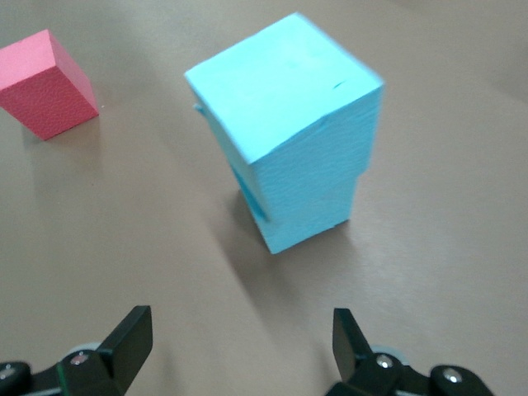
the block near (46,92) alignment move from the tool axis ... Left by 17.7 cm, up by 13.8 cm
